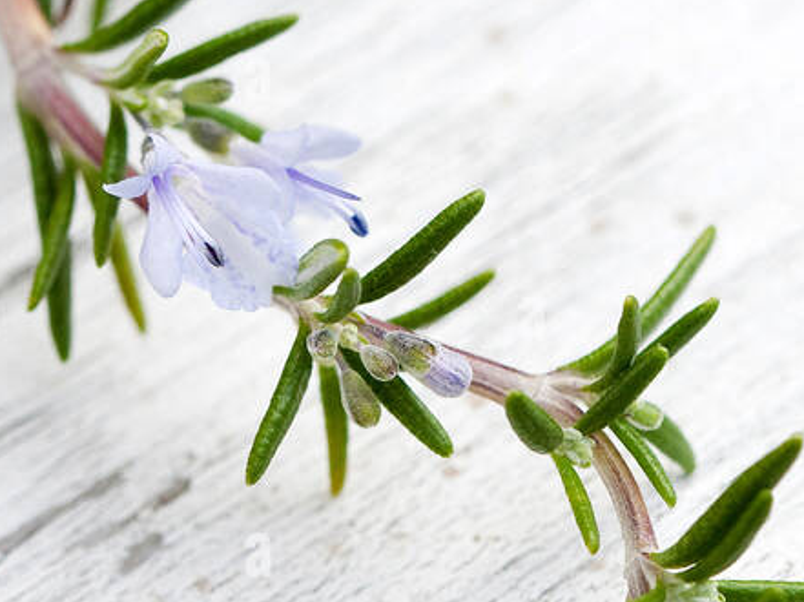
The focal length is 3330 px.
How far does the camera sit from the purple flower @ (210, 225), in inches? Answer: 10.7
Is distance camera to point (126, 553) smaller than 20 inches? Return a boolean. Answer: true
Find the distance between point (389, 4) and the camera. [inches] Answer: 13.2
